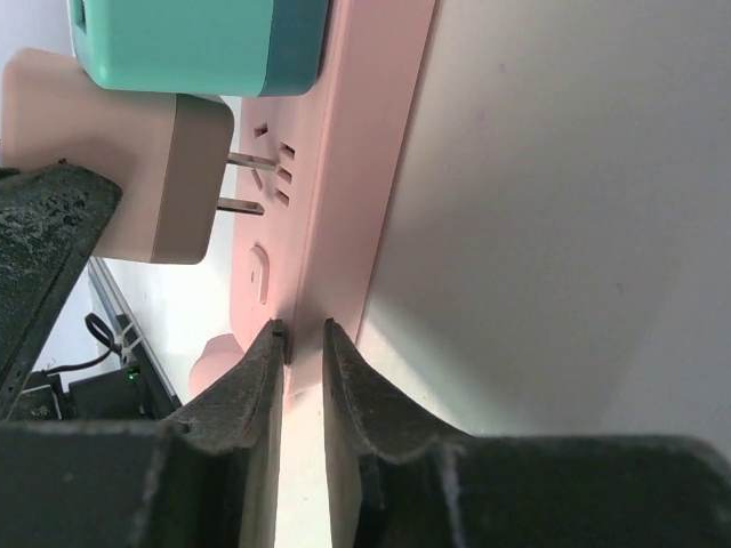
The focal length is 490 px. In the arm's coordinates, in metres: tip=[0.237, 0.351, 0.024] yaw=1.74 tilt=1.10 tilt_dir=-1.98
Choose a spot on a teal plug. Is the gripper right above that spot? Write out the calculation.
Teal plug: at (173, 46)
Where the gripper would land: (305, 330)
Offset right in the image ≈ 0.016 m, after correcting for the viewing angle (in raw pixels, the point is left of the landing spot)
Offset up in the image ≈ 0.076 m
Image right, in the arm's axes = (cos(yaw), sin(yaw)) = (cos(1.74), sin(1.74)) = (-0.168, 0.986)
Image up, in the arm's axes = (-sin(yaw), cos(yaw)) = (-0.986, -0.168)
Move = offset right × image right + offset up × image up = 0.016 × (-0.168, 0.986) + 0.076 × (-0.986, -0.168) = (-0.078, 0.003) m
Goal = tip + move = (0.237, 0.351) + (-0.078, 0.003) = (0.159, 0.354) m
Length of the move = √((-0.078)² + 0.003²) = 0.078 m
Lined up (within 0.02 m)? 0.078 ≥ 0.02, so no
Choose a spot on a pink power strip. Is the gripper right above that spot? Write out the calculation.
Pink power strip: at (328, 131)
Where the gripper would land: (305, 330)
Offset right in the image ≈ 0.015 m
Offset up in the image ≈ 0.060 m
Image right, in the arm's axes = (cos(yaw), sin(yaw)) = (cos(1.74), sin(1.74)) = (-0.168, 0.986)
Image up, in the arm's axes = (-sin(yaw), cos(yaw)) = (-0.986, -0.168)
Move = offset right × image right + offset up × image up = 0.015 × (-0.168, 0.986) + 0.060 × (-0.986, -0.168) = (-0.062, 0.005) m
Goal = tip + move = (0.237, 0.351) + (-0.062, 0.005) = (0.175, 0.356) m
Length of the move = √((-0.062)² + 0.005²) = 0.062 m
Lined up (within 0.02 m)? 0.062 ≥ 0.02, so no
